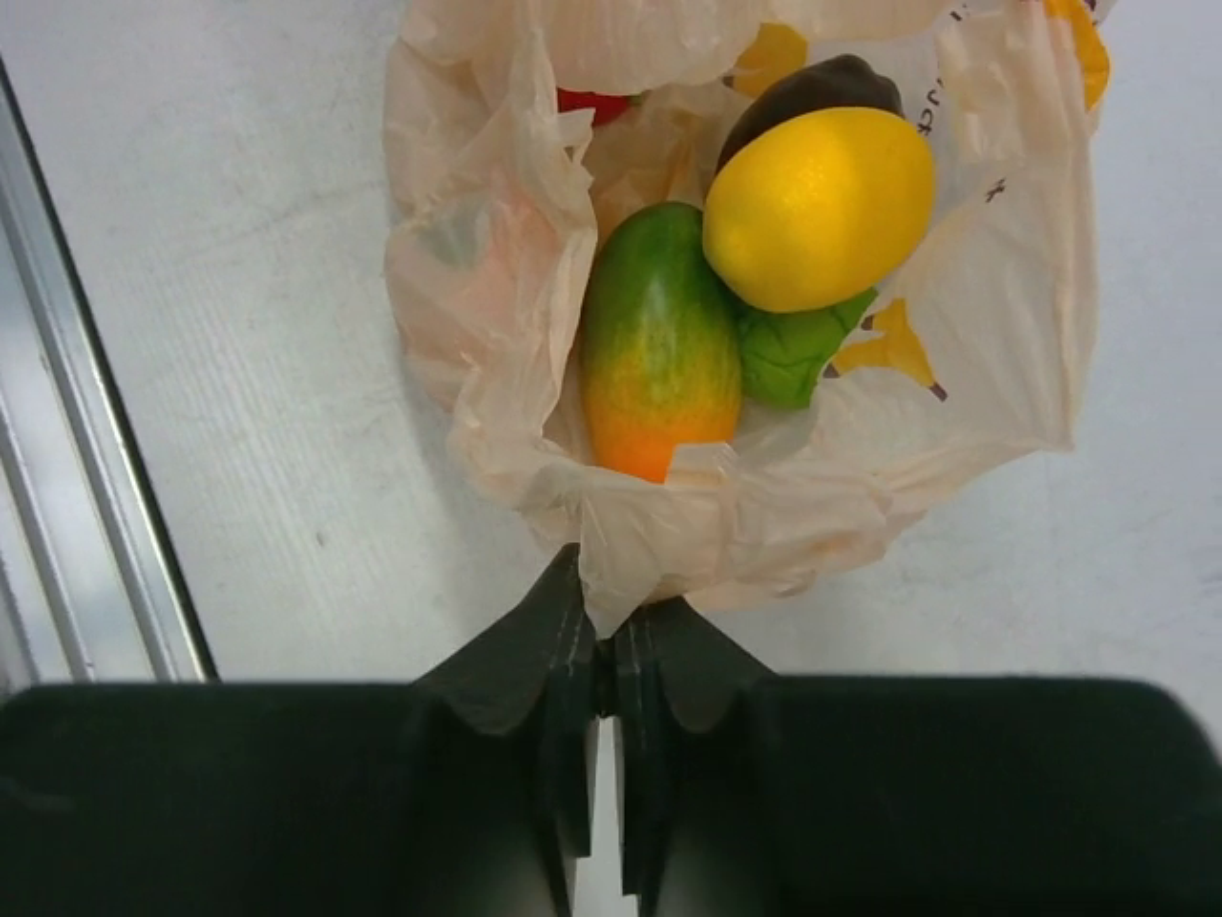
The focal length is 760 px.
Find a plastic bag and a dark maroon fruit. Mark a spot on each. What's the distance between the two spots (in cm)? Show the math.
Plastic bag: at (478, 287), depth ≈ 24.6 cm
Dark maroon fruit: at (814, 90), depth ≈ 25.9 cm
Difference in the image plane ≈ 13.5 cm
Depth difference = 25.9 − 24.6 = 1.3 cm
Total distance = √(difference in the image plane² + depth difference²) = √(13.5² + 1.3²) = 13.6 cm
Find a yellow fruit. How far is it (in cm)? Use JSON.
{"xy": [821, 207], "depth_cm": 23.3}
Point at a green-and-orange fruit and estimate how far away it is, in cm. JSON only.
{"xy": [659, 363], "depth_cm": 26.3}
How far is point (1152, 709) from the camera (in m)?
0.03
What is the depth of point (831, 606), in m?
0.34
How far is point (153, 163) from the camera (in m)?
0.34
